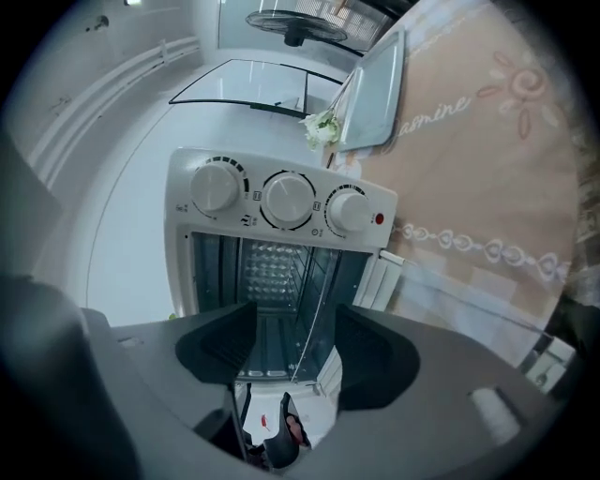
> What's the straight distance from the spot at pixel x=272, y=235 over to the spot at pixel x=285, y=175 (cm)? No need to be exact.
I'd say 6 centimetres.
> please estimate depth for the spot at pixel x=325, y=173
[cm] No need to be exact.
Around 12 centimetres.
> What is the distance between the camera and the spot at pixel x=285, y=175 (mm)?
Maybe 118 millimetres.
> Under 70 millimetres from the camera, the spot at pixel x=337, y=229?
No
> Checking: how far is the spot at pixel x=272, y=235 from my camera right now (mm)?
About 129 millimetres.
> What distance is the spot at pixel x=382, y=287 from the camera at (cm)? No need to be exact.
That's 15 centimetres.
